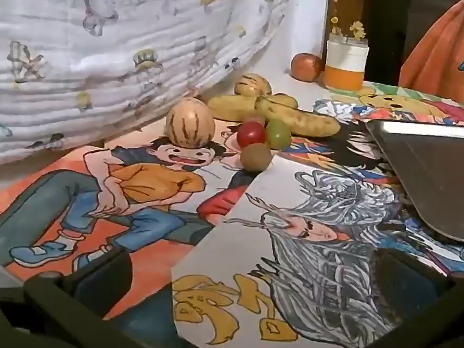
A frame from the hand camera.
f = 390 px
Input: If an outpainting tool extended the scene outward past the striped round fruit at 189,125, away from the brown fruit at 307,66, which border would grow, left or right?
Output: left
Input: Reading the image from left to right, which do you come to first, the brown fruit at 307,66 or the striped round fruit at 189,125?
Output: the striped round fruit
Input: Suppose one were moved onto the camera's line of sight to the other, both keeping their distances. Which of the brown fruit at 307,66 or the striped round fruit at 189,125 would do the blocking?
Output: the striped round fruit
